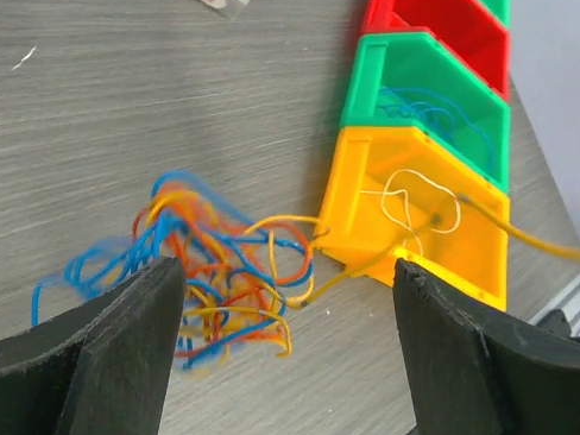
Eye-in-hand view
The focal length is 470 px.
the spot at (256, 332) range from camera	35 cm
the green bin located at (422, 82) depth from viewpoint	50 cm
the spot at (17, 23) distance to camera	31 cm
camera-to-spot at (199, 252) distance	34 cm
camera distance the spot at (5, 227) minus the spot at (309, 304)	-11 cm
